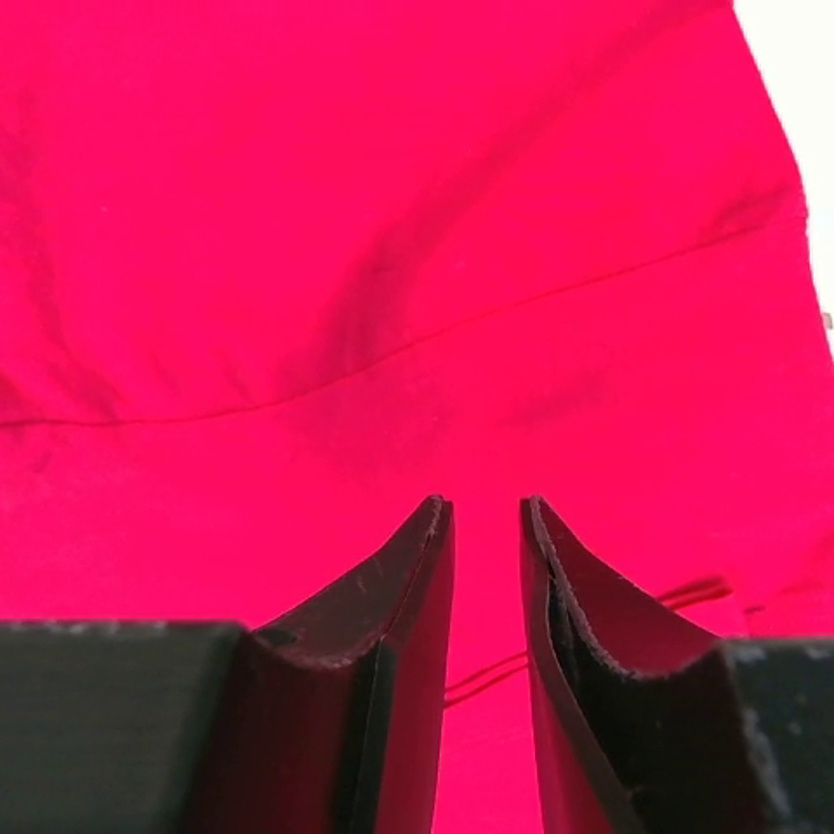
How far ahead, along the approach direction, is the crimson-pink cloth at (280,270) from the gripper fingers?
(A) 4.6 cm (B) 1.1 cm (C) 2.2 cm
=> (A) 4.6 cm
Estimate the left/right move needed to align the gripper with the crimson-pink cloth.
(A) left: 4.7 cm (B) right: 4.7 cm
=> (A) left: 4.7 cm
